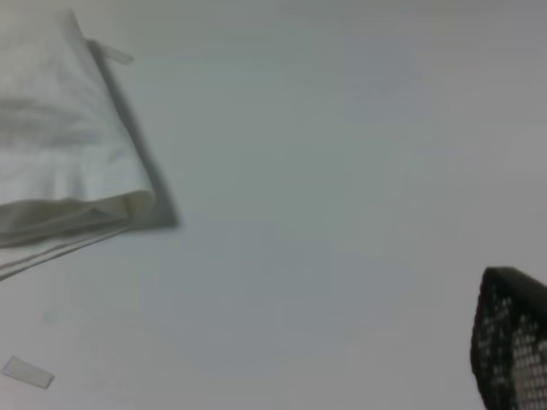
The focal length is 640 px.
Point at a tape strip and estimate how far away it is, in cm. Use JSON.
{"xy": [28, 373], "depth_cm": 34.1}
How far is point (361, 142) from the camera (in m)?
0.464
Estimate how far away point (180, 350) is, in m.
0.352
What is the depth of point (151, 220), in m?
0.410
